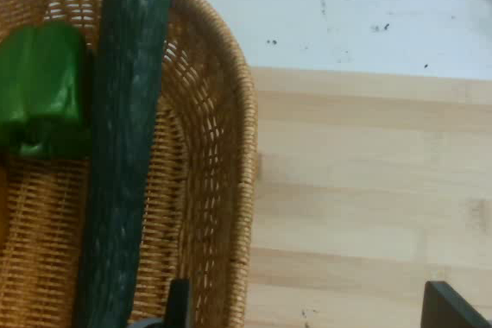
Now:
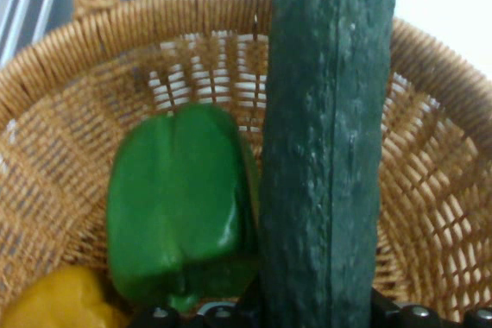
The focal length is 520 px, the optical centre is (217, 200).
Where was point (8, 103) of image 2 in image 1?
out of view
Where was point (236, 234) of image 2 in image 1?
[63, 103]
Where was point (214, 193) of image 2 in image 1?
[52, 77]
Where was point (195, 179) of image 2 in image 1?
[42, 68]
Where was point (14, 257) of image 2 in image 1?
out of view
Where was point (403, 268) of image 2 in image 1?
[189, 153]
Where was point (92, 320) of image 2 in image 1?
out of view
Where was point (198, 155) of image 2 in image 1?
[47, 53]
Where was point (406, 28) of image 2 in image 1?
out of view
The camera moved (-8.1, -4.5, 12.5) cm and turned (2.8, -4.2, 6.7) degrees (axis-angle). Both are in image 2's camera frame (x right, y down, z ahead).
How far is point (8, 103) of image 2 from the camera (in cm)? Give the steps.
In image 1: out of view, so can't triangulate
Estimated depth: about 22.9 cm
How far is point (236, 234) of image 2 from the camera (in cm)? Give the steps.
In image 1: (63, 103)
Lens distortion: small
Corrected for the turn = (63, 103) rotated by (-2.8, 4.2, -6.7) degrees = (96, 147)
Parallax in x = 96 - 236 = -140 px
Pixels from centre = 96 - 217 = -121 px
Depth = (focal length * move right - pixels from centre * move ahead) / parallax = (520 * (-8.1) - (-121) * 12.5) / (-140) = (-4212 - (-1512.5)) / (-140) = -2699.5 / (-140) = 19.3 cm
